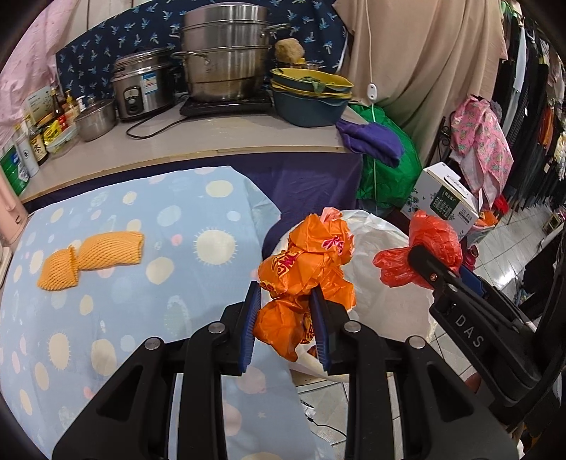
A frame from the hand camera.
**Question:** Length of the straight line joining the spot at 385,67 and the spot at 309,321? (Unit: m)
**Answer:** 0.967 meters

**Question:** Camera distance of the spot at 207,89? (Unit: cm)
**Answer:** 50.7 centimeters

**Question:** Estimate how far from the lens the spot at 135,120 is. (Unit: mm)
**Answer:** 569 millimeters

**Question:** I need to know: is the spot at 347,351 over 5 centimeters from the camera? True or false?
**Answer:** True

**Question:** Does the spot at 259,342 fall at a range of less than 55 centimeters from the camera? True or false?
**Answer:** True

